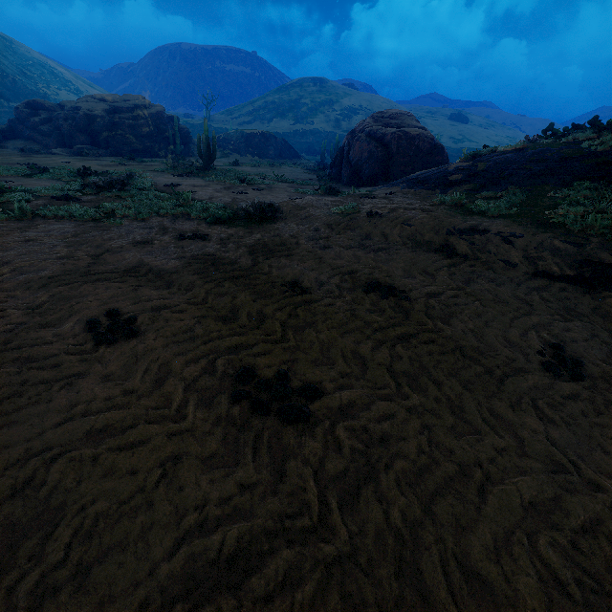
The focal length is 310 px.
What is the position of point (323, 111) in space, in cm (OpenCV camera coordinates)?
(402, -4420, 6950)

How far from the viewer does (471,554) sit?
5.86ft

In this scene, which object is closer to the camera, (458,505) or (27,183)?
(458,505)

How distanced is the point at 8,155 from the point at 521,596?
1121 inches

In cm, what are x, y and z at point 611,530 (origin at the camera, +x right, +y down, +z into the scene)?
(194, 143, 195)

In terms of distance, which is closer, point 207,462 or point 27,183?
point 207,462

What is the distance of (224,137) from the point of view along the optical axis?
130ft

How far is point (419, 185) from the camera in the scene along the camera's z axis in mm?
12016

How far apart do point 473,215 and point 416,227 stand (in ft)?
4.82

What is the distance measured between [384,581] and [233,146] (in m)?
43.0

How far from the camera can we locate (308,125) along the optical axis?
6456 centimetres

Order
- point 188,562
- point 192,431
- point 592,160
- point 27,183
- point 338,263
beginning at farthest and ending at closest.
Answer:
point 27,183 → point 592,160 → point 338,263 → point 192,431 → point 188,562

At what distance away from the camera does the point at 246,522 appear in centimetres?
183

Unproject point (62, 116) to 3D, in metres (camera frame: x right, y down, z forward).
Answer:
(-20.19, -15.75, 25.39)

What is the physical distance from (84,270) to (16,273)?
90cm

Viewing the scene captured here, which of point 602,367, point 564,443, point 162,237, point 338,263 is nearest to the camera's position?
point 564,443

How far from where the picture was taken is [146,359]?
3076 mm

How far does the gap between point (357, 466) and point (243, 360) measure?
150cm

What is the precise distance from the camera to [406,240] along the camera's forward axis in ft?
21.8

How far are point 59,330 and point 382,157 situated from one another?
1774 centimetres

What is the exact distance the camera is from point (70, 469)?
2.05 m

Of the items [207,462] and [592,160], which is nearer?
[207,462]

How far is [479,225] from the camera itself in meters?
6.56
